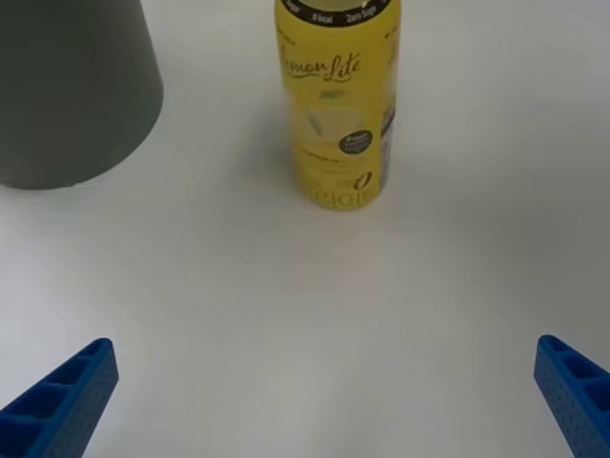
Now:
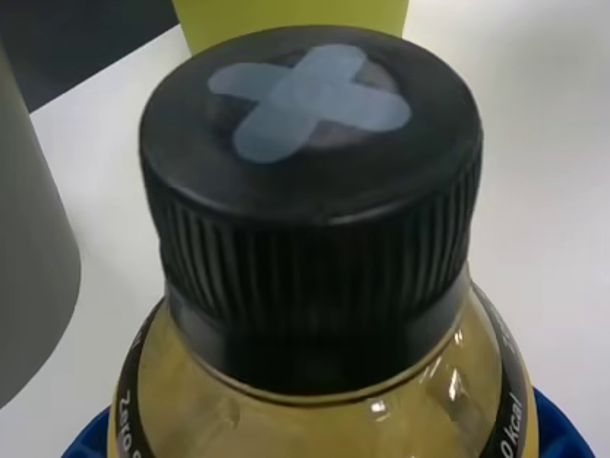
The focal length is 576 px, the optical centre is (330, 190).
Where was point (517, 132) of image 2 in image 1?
out of view
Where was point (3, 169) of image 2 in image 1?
out of view
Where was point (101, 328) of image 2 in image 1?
[183, 96]
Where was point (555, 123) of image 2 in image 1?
out of view
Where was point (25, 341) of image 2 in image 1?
[149, 100]
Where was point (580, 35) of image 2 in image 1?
out of view
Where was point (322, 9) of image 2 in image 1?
out of view
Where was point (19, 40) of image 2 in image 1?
out of view
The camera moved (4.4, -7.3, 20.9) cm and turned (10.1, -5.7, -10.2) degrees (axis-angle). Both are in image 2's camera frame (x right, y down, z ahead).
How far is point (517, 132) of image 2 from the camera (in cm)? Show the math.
In image 1: out of view, so can't triangulate
Depth: about 35.8 cm
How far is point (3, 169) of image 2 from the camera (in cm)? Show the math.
In image 1: out of view, so can't triangulate
Depth: about 20.6 cm
